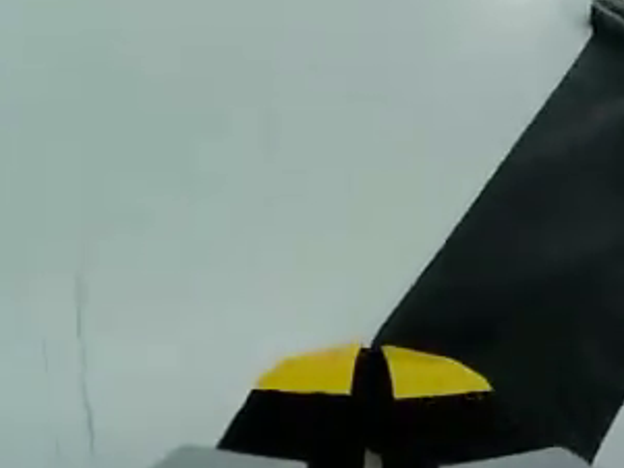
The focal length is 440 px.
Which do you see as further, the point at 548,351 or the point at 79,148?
the point at 79,148

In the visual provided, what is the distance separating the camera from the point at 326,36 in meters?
0.235

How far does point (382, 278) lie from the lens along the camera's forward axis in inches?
5.98

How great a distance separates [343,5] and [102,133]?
0.175 meters

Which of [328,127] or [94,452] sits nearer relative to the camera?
[94,452]

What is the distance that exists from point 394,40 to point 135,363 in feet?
0.716

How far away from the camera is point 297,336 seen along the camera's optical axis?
0.457 feet

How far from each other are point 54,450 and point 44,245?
0.078 meters

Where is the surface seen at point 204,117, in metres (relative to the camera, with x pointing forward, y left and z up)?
(0.192, 0.051, 0.052)

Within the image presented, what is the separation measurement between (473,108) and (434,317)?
121mm

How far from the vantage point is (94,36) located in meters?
0.228

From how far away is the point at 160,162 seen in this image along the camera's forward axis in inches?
6.92

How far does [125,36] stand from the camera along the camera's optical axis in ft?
0.748

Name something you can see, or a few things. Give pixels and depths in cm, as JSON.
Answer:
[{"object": "black sleeve", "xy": [575, 237], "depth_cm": 15.6}]

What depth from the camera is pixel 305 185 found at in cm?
17.4

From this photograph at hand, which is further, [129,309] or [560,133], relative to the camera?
[560,133]

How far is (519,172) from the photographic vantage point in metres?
0.178

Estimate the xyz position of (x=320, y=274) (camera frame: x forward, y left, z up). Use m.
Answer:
(0.152, -0.003, -0.014)
